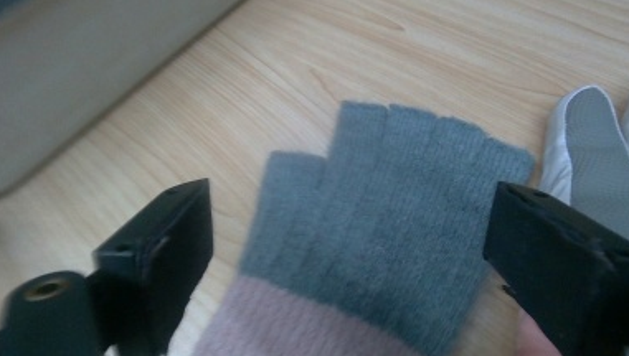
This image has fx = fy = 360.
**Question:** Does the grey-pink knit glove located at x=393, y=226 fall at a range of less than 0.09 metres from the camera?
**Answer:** Nope

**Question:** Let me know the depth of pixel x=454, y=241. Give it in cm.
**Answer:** Estimated at 14.0 centimetres.

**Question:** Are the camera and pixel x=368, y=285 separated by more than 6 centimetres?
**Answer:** Yep

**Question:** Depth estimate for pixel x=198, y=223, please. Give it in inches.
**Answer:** Roughly 3.5 inches.

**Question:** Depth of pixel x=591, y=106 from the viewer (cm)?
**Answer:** Somewhere near 15.0 centimetres.

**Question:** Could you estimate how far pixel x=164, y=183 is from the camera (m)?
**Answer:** Maybe 0.188 metres.

